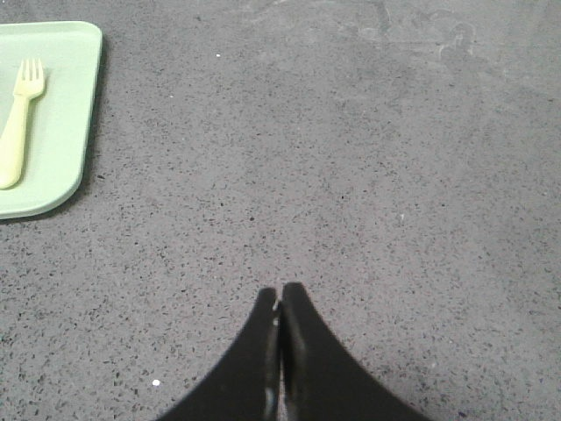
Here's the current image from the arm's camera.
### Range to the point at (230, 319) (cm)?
Approximately 26.8 cm.

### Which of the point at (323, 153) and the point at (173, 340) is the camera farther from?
The point at (323, 153).

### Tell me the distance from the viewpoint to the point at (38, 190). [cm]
Approximately 32.6 cm.

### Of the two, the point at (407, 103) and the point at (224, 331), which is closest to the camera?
The point at (224, 331).

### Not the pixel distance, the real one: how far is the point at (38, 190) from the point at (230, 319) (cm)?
Approximately 18.0 cm.

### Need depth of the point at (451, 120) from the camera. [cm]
Approximately 40.4 cm.

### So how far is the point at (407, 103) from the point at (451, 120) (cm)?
Approximately 4.4 cm.

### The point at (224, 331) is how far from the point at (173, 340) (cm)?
Approximately 3.1 cm.

